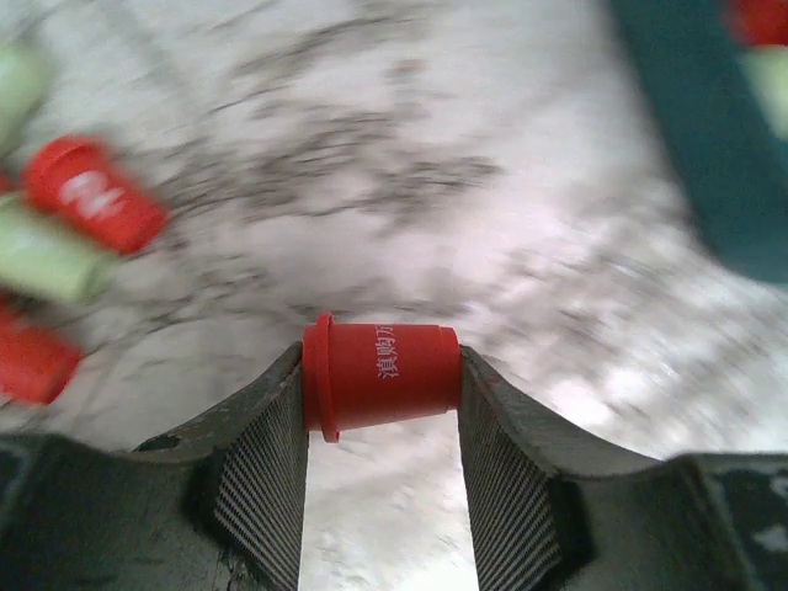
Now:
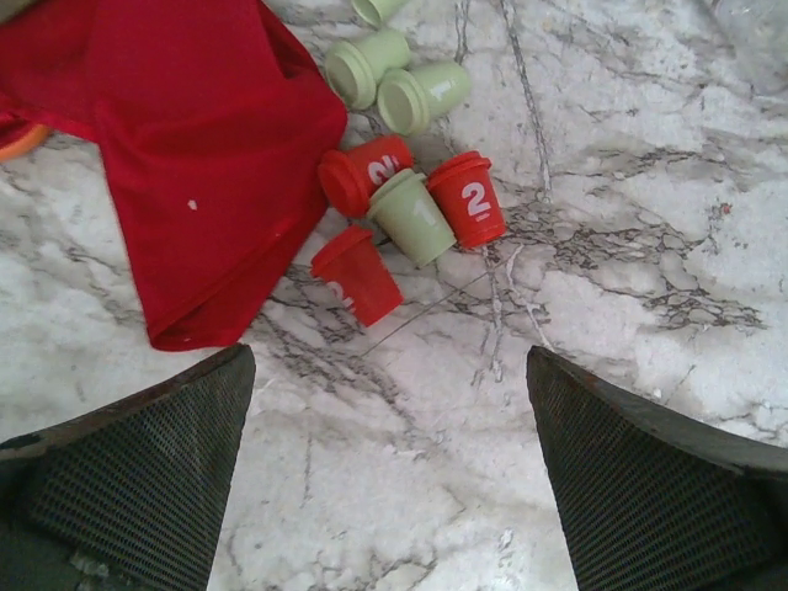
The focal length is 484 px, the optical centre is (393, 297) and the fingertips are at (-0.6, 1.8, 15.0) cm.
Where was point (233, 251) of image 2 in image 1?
out of view
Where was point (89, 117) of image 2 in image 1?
out of view
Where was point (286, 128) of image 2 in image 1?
out of view
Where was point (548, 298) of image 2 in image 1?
[258, 258]
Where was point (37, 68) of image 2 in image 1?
out of view
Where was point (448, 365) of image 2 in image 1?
[176, 392]
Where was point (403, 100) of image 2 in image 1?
out of view
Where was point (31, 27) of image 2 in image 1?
out of view
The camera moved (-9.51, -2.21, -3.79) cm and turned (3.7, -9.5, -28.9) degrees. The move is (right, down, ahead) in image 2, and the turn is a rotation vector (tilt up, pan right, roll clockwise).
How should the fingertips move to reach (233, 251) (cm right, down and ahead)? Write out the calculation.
Match in image 1: out of view, so can't triangulate
Depth ≈ 24.5 cm
Right of the camera = (x − centre x) × depth / focal length = (233 − 393) × 24.5 / 484 = -8.1 cm
Down from the camera = (y − centre y) × depth / focal length = (251 − 297) × 24.5 / 484 = -2.3 cm
From the fingertips = (right, down, depth) − fingertips = (-8.1, -2.3, 24.5) − (-0.6, 1.8, 15.0) = (-7.5, -4.1, 9.5) cm
Would closing now pinch that exact spot? no
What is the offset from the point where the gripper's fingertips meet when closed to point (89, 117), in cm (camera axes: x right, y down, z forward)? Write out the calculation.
Match in image 1: out of view, so can't triangulate
Depth ≈ 24.4 cm
Right of the camera ≈ -15.6 cm
Down from the camera ≈ -9.2 cm
From the fingertips = (right, down, depth) − fingertips = (-15.6, -9.2, 24.4) − (-0.6, 1.8, 15.0) = (-15.0, -11.0, 9.4) cm
Would closing now pinch that exact spot? no
